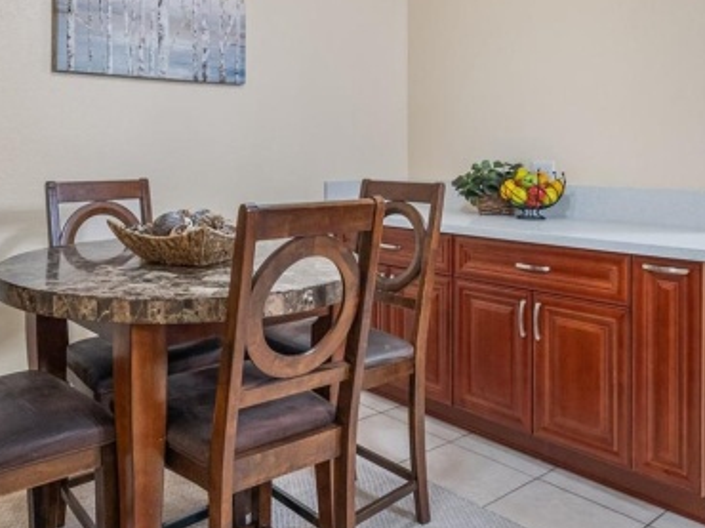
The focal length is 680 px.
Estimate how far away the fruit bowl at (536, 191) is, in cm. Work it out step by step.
Edges: (499, 190), (566, 190)
Actual size ≈ 30.4 cm
Size in the image = 566 − 499 = 67 px
Depth = focal length × actual size / size in the image = 680 × 30.4 / 67 = 308.5 cm
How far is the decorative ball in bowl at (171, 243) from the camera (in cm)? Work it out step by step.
Edges: (108, 228), (234, 232)
Actual size ≈ 32.3 cm
Size in the image = √((234 − 108)² + (232 − 228)²) = 126 px
Depth = focal length × actual size / size in the image = 680 × 32.3 / 126 = 174.3 cm
